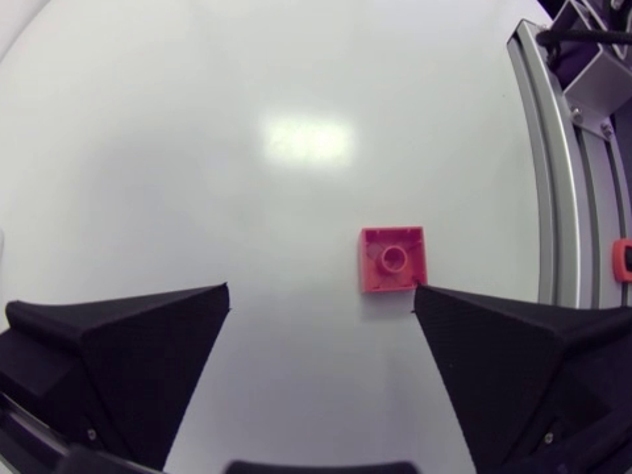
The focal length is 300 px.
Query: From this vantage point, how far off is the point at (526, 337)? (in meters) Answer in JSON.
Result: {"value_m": 0.048}
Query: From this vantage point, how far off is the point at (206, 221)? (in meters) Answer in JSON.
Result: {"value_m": 0.173}
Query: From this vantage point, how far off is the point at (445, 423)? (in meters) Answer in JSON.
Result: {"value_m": 0.143}
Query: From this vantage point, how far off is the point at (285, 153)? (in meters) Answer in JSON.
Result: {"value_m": 0.181}
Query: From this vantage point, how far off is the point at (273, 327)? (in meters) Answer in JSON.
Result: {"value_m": 0.160}
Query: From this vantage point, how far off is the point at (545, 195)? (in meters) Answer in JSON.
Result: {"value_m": 0.161}
